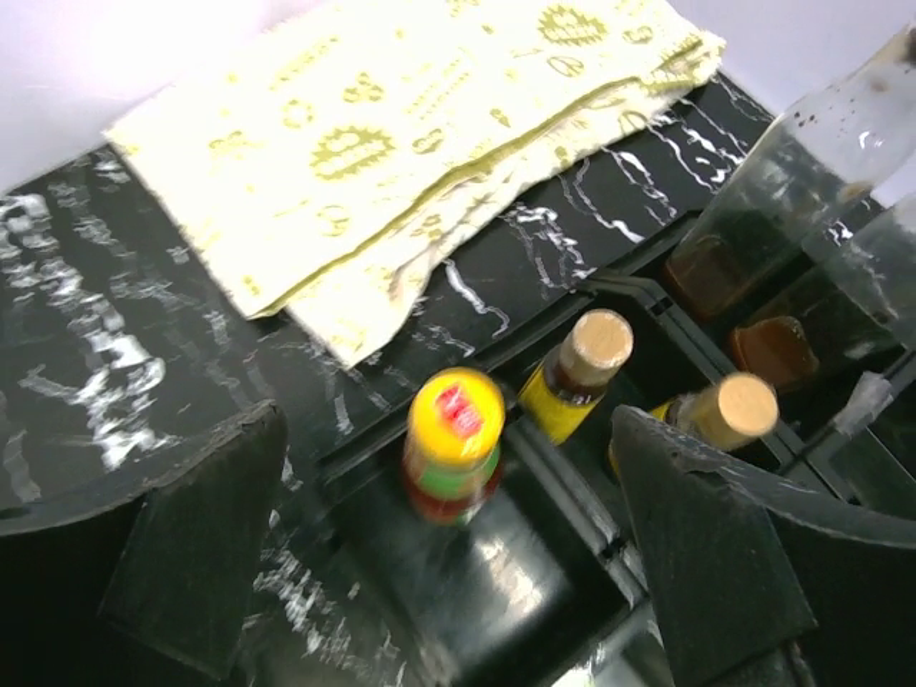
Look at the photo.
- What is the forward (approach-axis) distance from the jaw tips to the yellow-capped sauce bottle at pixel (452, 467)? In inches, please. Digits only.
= 0.8
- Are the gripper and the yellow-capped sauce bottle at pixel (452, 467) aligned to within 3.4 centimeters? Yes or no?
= no
